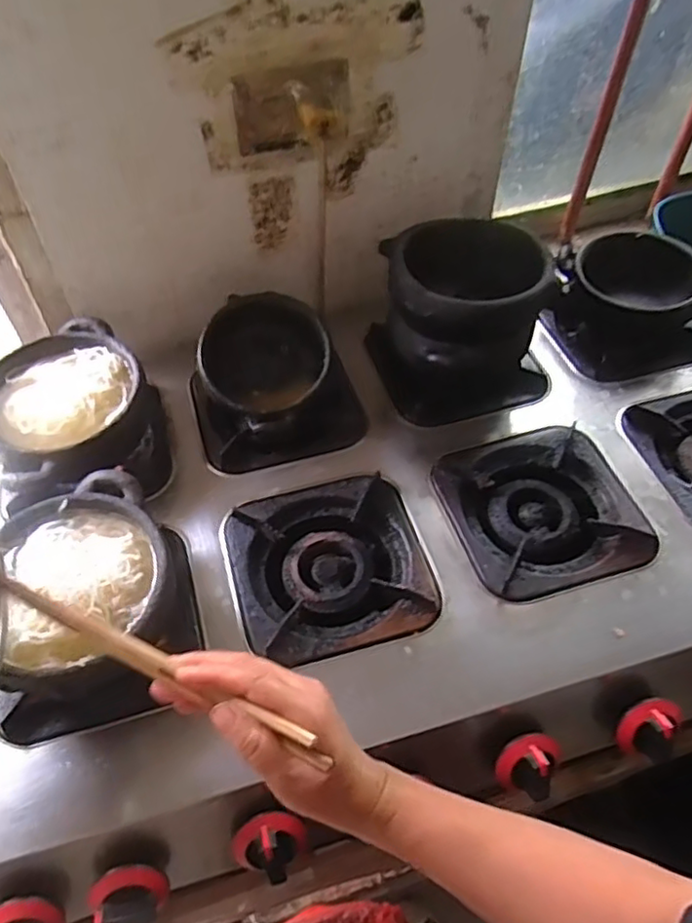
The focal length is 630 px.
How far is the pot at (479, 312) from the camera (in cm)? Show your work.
Opposite edges: (387, 285), (557, 285)
Actual size ≈ 19.1 cm
Apparent size = 557 − 387 = 170 px
Depth = focal length × actual size / apparent size = 630 × 19.1 / 170 = 70.8 cm
